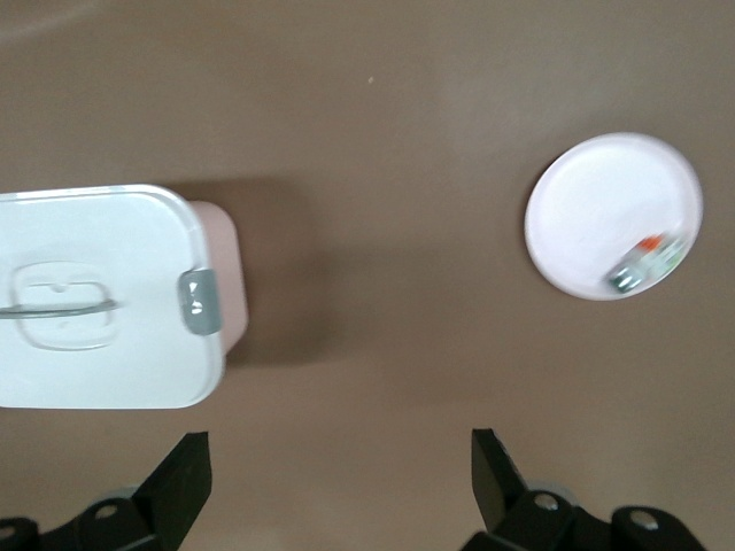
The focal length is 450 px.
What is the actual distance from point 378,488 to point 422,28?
1.993 feet

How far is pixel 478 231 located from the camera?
54.3 cm

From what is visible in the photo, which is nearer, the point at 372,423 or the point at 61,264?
the point at 61,264

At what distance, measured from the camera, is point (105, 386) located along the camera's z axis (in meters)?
0.480

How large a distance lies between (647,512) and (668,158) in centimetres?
51.3

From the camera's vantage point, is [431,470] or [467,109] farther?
[431,470]

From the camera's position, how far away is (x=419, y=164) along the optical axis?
0.536 metres

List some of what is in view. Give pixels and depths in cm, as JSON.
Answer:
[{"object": "pink plate", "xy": [598, 208], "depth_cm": 51.5}, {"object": "box", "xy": [103, 299], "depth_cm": 45.7}]

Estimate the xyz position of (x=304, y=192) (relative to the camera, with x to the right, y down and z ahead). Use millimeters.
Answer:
(-83, -108, 563)

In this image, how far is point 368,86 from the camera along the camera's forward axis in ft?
1.724

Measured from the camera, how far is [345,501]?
2.139 ft

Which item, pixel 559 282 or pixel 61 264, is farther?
pixel 559 282

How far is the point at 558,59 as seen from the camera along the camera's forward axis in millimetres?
490

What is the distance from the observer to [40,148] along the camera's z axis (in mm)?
603

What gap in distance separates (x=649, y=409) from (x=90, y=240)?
67.9 centimetres

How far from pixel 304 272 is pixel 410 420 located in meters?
0.249

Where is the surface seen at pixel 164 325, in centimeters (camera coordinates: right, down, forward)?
(-21.0, 4.9, 45.4)

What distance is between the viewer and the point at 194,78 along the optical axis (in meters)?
0.552
